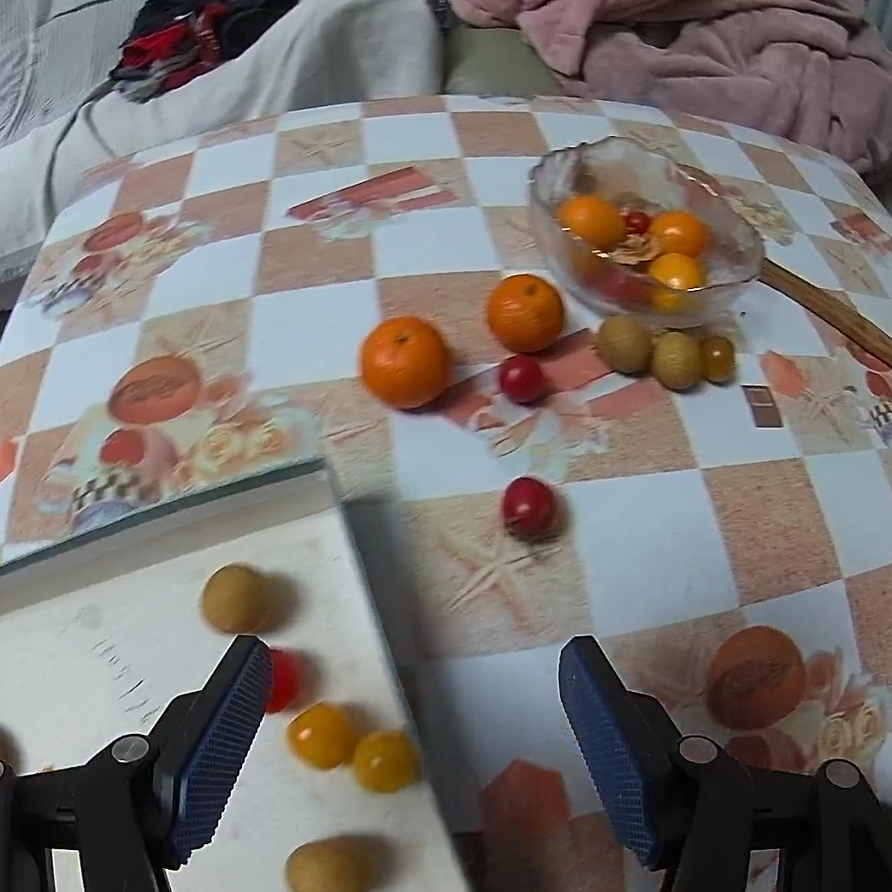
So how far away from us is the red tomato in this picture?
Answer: 7.4 inches.
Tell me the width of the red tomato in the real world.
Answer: 0.9 inches.
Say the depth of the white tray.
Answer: 7.5 inches.
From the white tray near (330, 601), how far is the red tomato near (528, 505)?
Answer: 3.1 inches.
